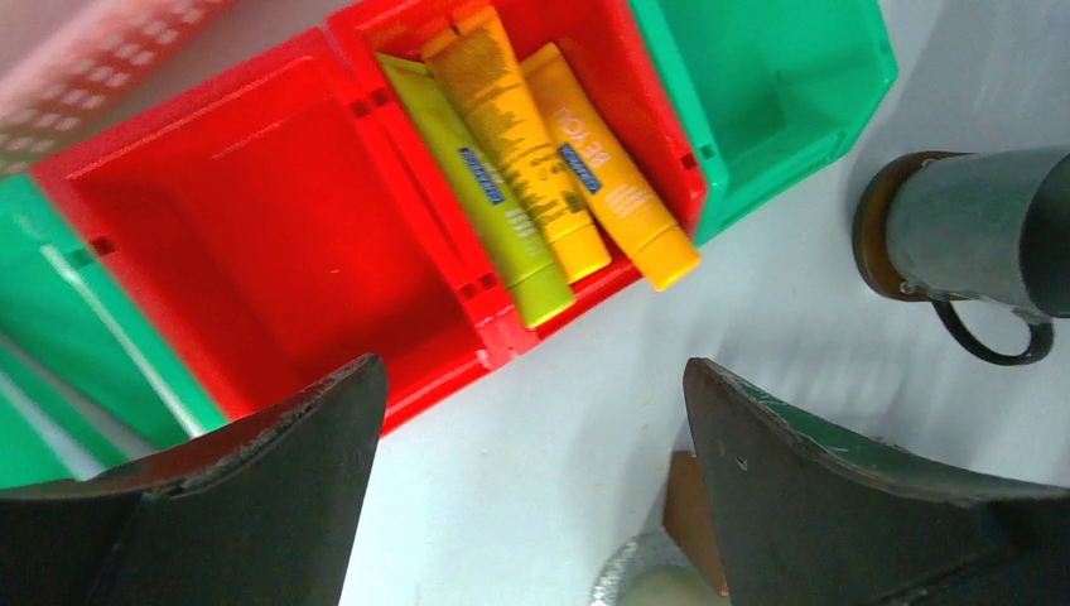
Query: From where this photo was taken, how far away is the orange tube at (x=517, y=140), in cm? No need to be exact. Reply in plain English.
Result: The orange tube at (x=517, y=140) sits 27 cm from the camera.
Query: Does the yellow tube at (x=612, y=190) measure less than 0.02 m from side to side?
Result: No
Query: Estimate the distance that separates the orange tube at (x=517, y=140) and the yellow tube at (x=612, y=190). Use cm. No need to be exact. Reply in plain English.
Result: The distance of the orange tube at (x=517, y=140) from the yellow tube at (x=612, y=190) is about 5 cm.
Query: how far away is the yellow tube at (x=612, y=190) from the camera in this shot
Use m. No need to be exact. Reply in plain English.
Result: Along the camera's viewing axis, the yellow tube at (x=612, y=190) is 0.28 m out.
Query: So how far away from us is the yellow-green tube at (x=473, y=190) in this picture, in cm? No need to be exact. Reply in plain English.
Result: Looking through the camera, the yellow-green tube at (x=473, y=190) is about 26 cm away.
